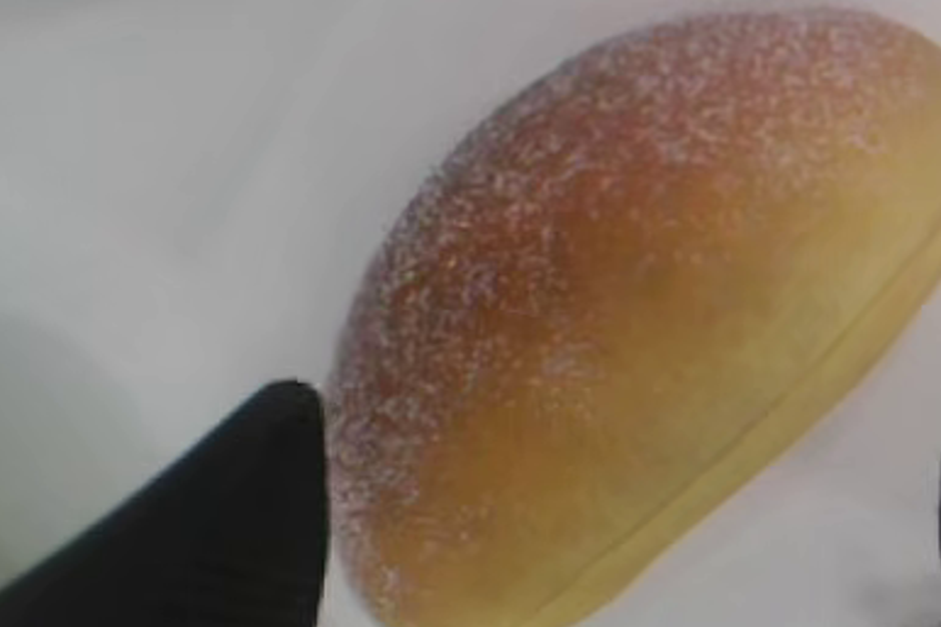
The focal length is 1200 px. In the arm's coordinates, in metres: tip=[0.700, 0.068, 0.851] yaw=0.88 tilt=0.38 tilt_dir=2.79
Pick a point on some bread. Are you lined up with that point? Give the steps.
Bread: pixel (661, 311)
Where the gripper would land: (658, 408)
Error right in the picture ≈ 0.000 m
Error up in the picture ≈ 0.012 m
Picture right, in the arm's axes = (cos(yaw), sin(yaw)) = (cos(0.88), sin(0.88)) = (0.637, 0.771)
Picture up, in the arm's axes = (-sin(yaw), cos(yaw)) = (-0.771, 0.637)
Move = error right × picture right + error up × picture up = 0.000 × (0.637, 0.771) + 0.012 × (-0.771, 0.637) = (-0.009, 0.008) m
Target = tip + move = (0.700, 0.068) + (-0.009, 0.008) = (0.691, 0.076) m
Length of the move = √((-0.009)² + 0.008²) = 0.012 m
Lined up (within 0.02 m)? 0.012 < 0.02, so yes
